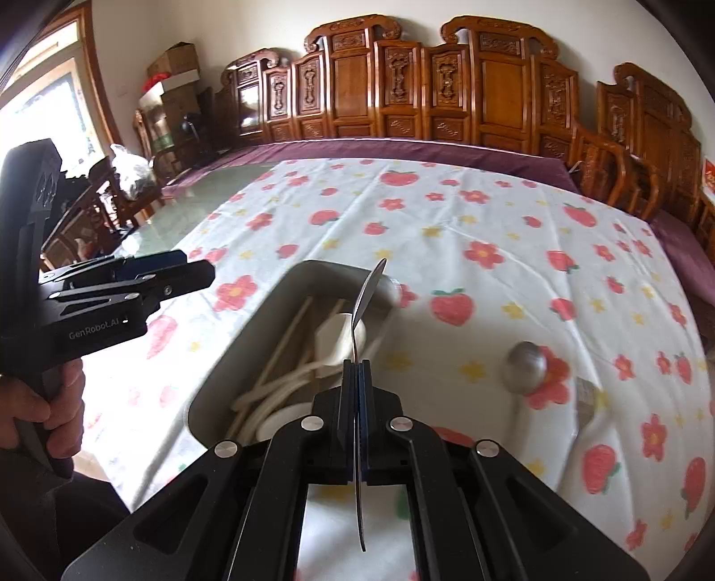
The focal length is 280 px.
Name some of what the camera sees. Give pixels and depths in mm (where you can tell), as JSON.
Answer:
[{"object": "metal ladle", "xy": [525, 367], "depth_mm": 210}, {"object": "metal spoon", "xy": [369, 291]}]

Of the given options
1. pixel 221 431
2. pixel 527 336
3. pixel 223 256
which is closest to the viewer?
pixel 221 431

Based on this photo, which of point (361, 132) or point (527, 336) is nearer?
point (527, 336)

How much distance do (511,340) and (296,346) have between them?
22.1cm

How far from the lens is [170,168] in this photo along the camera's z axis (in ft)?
4.16

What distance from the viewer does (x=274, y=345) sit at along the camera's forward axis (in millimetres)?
277

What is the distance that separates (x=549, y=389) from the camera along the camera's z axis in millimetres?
203

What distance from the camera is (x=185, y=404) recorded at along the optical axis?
9.59 inches

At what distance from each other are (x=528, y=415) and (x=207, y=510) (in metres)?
0.24

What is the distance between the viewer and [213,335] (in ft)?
1.00

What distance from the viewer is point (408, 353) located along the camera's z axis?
0.26 meters

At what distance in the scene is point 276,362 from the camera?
26.8 cm

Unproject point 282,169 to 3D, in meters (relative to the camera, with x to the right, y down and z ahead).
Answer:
(-0.195, -0.352, 0.656)

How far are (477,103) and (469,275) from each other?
3.366ft

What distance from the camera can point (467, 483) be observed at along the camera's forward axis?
63 millimetres

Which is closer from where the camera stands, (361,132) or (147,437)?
(147,437)

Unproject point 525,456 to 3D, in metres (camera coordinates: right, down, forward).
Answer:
(0.140, 0.128, 0.170)

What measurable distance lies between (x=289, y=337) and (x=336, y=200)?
0.982ft
